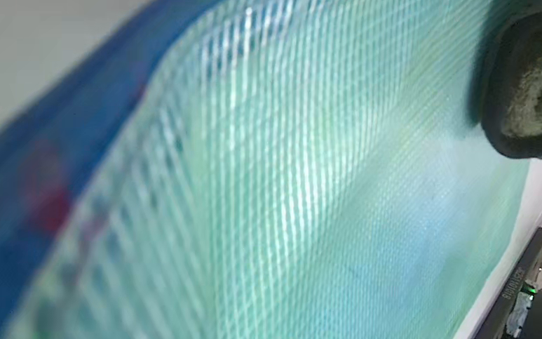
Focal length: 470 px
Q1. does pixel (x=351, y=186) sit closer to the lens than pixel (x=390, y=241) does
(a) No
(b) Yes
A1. b

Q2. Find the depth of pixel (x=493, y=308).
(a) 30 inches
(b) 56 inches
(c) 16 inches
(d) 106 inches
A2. c

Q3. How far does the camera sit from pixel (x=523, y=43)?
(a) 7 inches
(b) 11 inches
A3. a

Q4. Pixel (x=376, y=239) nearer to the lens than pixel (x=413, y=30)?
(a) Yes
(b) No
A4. b

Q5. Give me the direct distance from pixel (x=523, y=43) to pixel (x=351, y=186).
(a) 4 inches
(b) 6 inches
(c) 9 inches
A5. a

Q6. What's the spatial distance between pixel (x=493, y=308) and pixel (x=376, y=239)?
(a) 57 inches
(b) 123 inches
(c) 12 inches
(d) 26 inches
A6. c

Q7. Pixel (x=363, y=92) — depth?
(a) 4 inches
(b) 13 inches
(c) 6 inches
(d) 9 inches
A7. a

